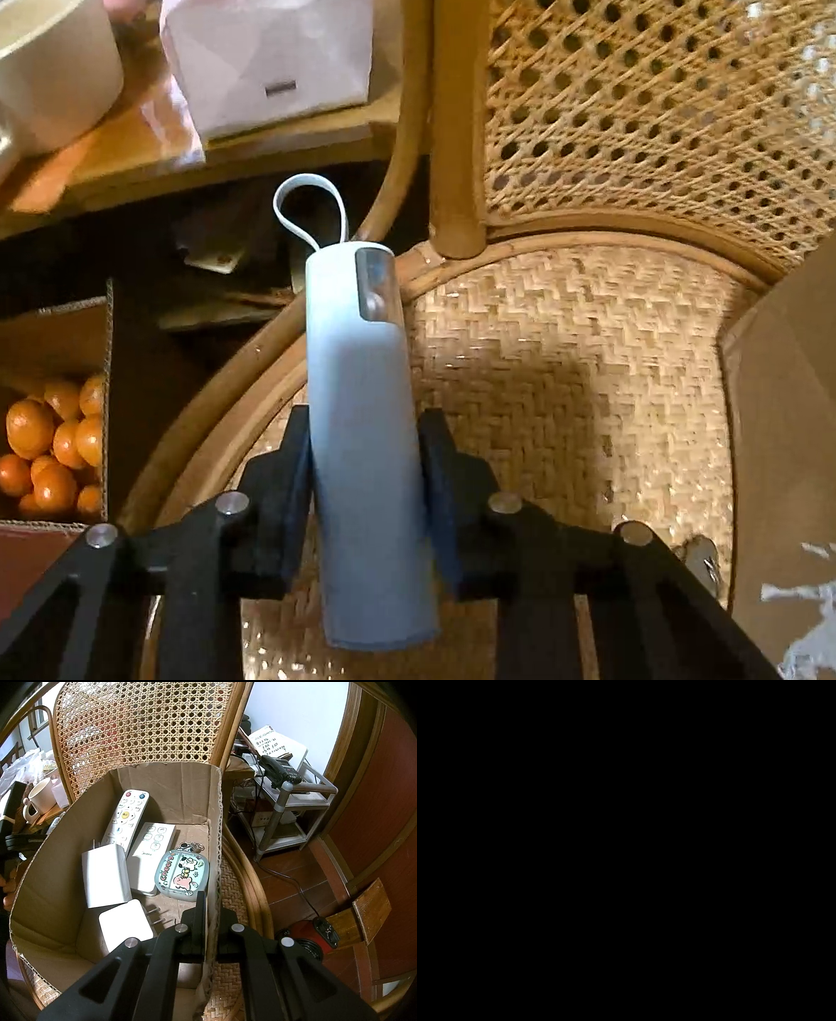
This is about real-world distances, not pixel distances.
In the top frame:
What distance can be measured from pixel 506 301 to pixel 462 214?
0.04 meters

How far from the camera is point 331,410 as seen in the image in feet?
0.35

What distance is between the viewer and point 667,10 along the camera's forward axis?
10.4cm

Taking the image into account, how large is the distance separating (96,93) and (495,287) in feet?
0.83

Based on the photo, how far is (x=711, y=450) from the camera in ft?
0.53

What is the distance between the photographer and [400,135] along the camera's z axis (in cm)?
14.5

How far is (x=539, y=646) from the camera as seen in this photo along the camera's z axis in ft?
0.17

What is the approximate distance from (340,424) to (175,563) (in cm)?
5.4

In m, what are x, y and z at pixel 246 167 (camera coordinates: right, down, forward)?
(-0.089, -0.090, 0.206)

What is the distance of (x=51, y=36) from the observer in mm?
120

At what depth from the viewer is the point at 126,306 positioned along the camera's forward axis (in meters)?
0.30

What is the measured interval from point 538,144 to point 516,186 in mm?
20

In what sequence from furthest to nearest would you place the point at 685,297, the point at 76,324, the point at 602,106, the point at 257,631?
the point at 76,324 → the point at 685,297 → the point at 602,106 → the point at 257,631

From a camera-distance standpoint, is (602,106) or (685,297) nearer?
(602,106)

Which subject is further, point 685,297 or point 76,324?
point 76,324

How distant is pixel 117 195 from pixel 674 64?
27.7 cm

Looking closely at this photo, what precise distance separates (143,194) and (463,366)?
7.54 inches

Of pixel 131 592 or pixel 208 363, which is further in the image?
pixel 208 363

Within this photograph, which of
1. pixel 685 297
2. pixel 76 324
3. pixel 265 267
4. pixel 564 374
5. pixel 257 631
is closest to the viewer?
pixel 257 631

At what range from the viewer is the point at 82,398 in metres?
0.43

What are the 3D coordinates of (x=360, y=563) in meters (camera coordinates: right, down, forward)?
(-0.012, 0.053, 0.093)

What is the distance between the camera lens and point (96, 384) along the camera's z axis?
43.0 centimetres

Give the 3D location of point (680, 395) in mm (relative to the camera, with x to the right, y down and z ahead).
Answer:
(119, 27, 171)
